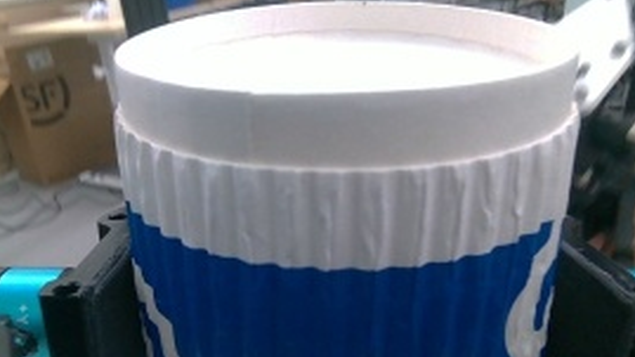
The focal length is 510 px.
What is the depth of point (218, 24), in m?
0.089
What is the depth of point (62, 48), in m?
2.376
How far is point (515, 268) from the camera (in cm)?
6.3
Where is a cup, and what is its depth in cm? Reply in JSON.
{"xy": [341, 301], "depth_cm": 5.9}
